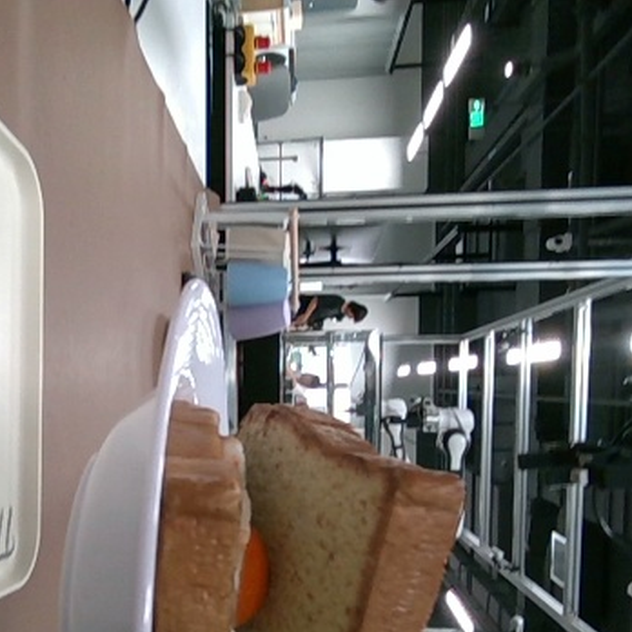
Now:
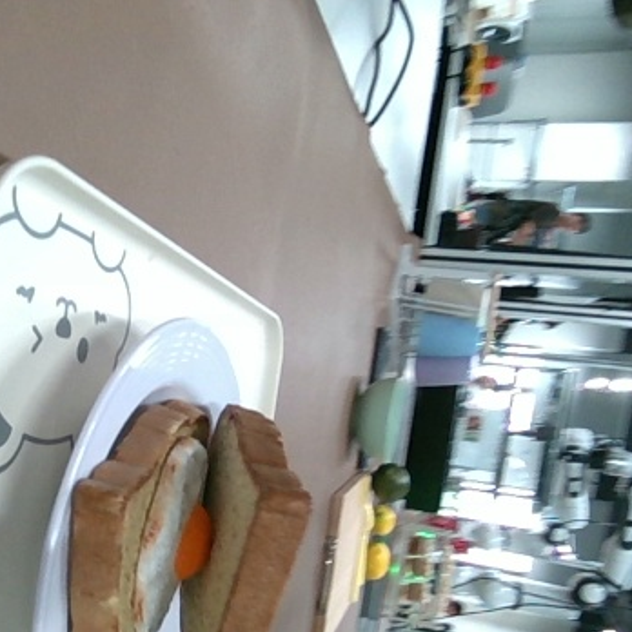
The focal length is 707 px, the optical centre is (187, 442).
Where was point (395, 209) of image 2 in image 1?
[182, 148]
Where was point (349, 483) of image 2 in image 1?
hidden
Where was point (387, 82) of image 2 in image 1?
out of view
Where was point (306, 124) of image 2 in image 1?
out of view
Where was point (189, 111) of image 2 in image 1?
out of view
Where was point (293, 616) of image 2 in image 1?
hidden
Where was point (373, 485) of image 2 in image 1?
hidden
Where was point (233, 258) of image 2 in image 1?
out of view
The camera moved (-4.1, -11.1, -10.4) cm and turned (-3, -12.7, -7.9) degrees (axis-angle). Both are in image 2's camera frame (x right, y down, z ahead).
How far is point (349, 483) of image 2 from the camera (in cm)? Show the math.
Same point in image 1: hidden, so can't triangulate
Estimated depth ≈ 109.1 cm
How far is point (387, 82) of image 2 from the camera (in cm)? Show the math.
Same point in image 1: out of view, so can't triangulate
Estimated depth ≈ 88.9 cm
